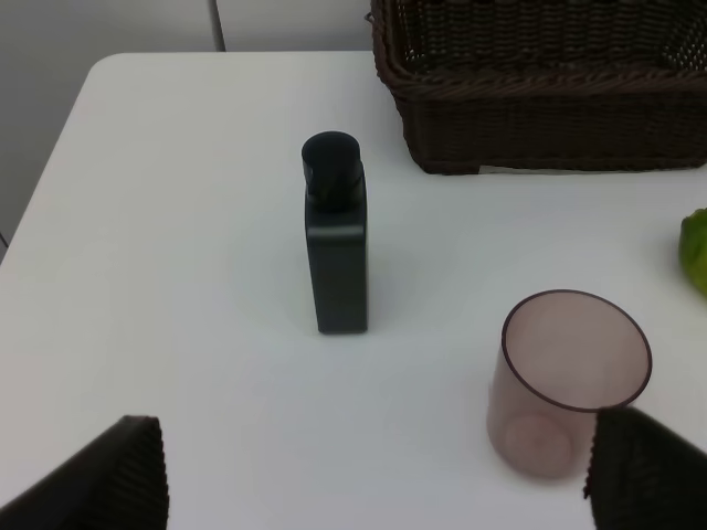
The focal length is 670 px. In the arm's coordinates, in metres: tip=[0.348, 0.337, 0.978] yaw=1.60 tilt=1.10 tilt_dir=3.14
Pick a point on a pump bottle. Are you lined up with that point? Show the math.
Pump bottle: at (334, 236)
Where the gripper would land if it went straight down: below the picture
Error right in the picture: about -0.007 m
Error up in the picture: about 0.183 m
Picture right, in the arm's axes = (cos(yaw), sin(yaw)) = (cos(1.60), sin(1.60)) = (-0.029, 1.000)
Picture up, in the arm's axes = (-sin(yaw), cos(yaw)) = (-1.000, -0.029)
Move = error right * picture right + error up * picture up = -0.007 * (-0.029, 1.000) + 0.183 * (-1.000, -0.029) = (-0.183, -0.012) m
Target = tip + move = (0.348, 0.337) + (-0.183, -0.012) = (0.165, 0.325) m
Distance to move = sqrt((-0.183)^2 + (-0.012)^2) = 0.183 m
Lined up (within 0.02 m)? 0.183 >= 0.02, so no
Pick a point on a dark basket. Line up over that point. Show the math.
Dark basket: at (530, 110)
Where the gripper would land if it went straight down: below the picture
Error right in the picture: about 0.128 m
Error up in the picture: about 0.325 m
Picture right, in the arm's axes = (cos(yaw), sin(yaw)) = (cos(1.60), sin(1.60)) = (-0.029, 1.000)
Picture up, in the arm's axes = (-sin(yaw), cos(yaw)) = (-1.000, -0.029)
Move = error right * picture right + error up * picture up = 0.128 * (-0.029, 1.000) + 0.325 * (-1.000, -0.029) = (-0.329, 0.119) m
Target = tip + move = (0.348, 0.337) + (-0.329, 0.119) = (0.019, 0.456) m
Distance to move = sqrt((-0.329)^2 + 0.119^2) = 0.350 m
Already lined up (within 0.02 m)? 0.350 >= 0.02, so no
